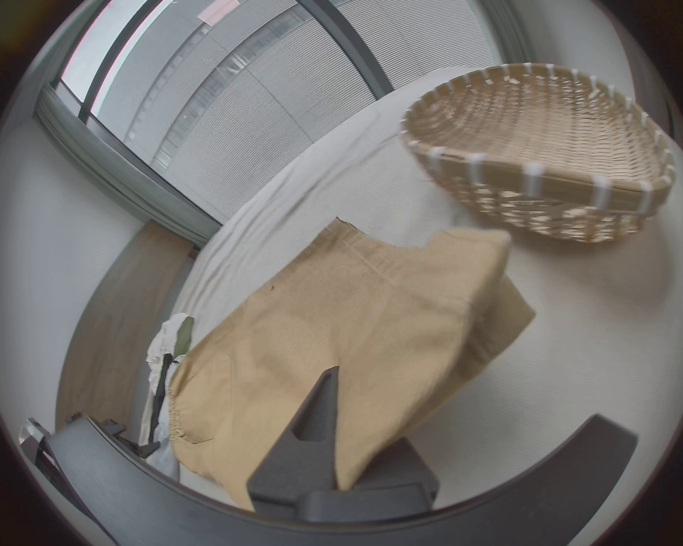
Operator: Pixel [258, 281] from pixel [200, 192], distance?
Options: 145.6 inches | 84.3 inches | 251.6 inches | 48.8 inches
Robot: 48.8 inches
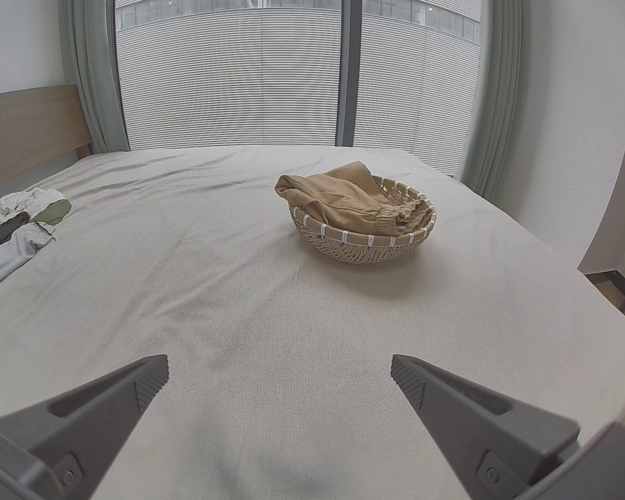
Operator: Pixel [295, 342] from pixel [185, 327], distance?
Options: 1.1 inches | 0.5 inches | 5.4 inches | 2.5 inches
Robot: 5.4 inches
